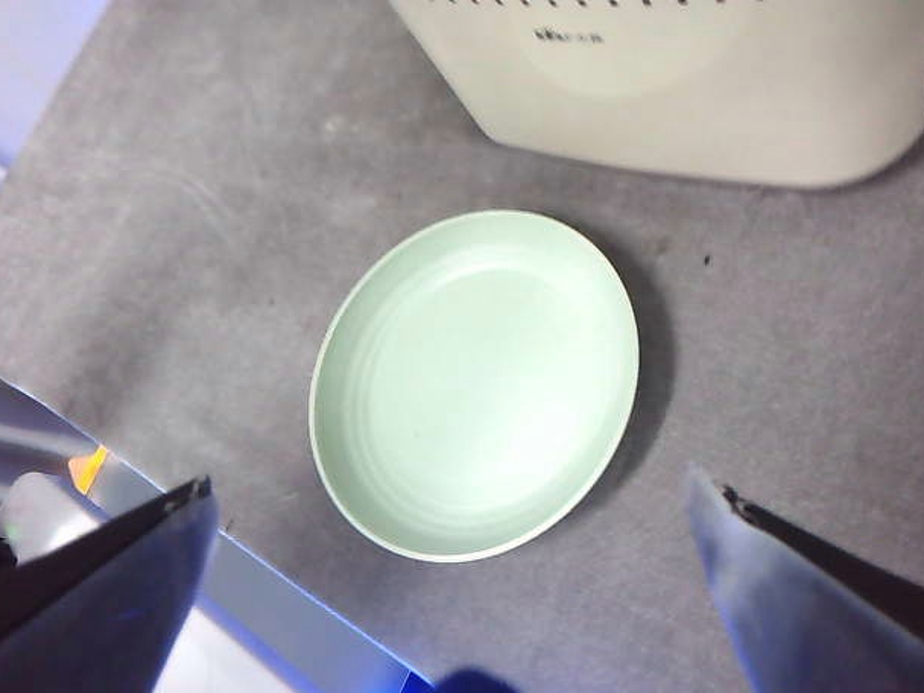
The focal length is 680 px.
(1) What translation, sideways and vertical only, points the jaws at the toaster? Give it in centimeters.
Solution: Right: 9.0 centimeters, up: 7.9 centimeters
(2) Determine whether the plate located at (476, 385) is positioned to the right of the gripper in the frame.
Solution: Yep
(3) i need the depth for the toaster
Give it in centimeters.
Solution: Approx. 28.4 centimeters
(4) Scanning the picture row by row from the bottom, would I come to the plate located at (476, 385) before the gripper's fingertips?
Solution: Nope
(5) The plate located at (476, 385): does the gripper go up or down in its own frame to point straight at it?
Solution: Down
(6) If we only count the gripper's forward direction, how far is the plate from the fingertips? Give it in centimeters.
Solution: Approx. 24.1 centimeters
